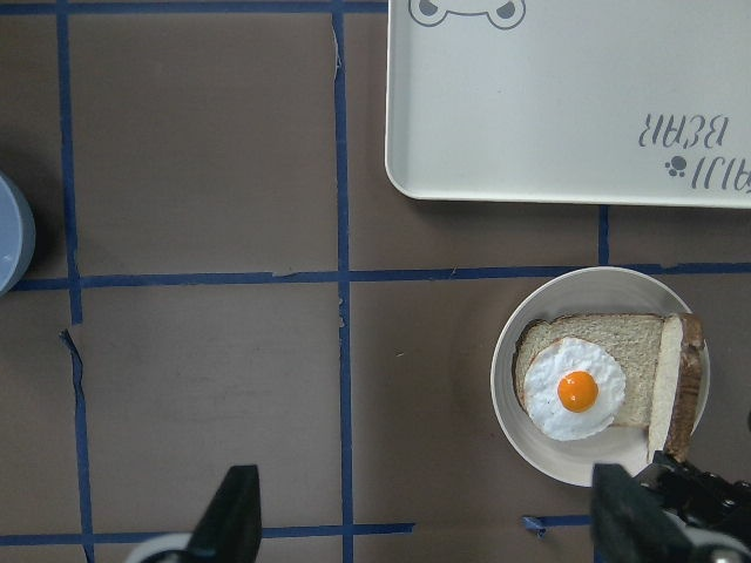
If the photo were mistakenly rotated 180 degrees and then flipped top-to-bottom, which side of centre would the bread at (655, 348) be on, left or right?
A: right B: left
B
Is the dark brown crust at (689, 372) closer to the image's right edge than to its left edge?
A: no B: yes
B
